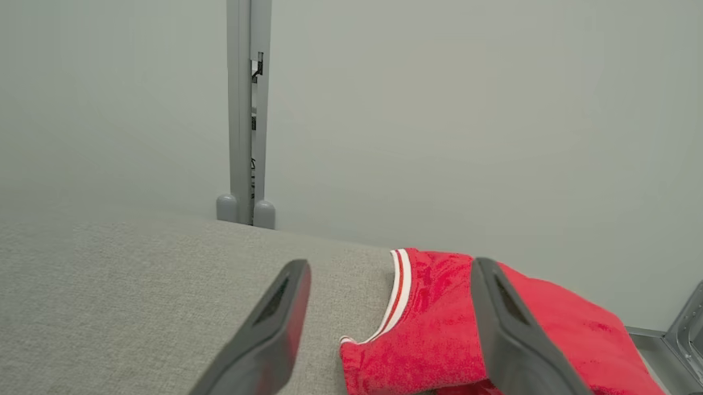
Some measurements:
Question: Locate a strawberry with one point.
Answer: no strawberry in view

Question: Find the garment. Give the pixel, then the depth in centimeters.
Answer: (431, 351), 23.9 centimetres

